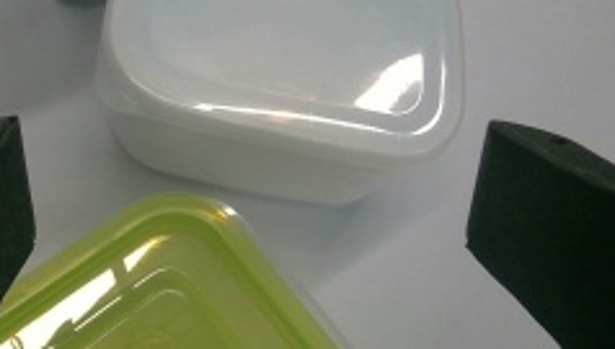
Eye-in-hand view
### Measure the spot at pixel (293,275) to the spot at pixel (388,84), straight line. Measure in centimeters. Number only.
8.2

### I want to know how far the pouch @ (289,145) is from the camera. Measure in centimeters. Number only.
Pouch not visible

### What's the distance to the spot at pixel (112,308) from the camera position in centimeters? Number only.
19.3

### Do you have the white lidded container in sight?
Yes

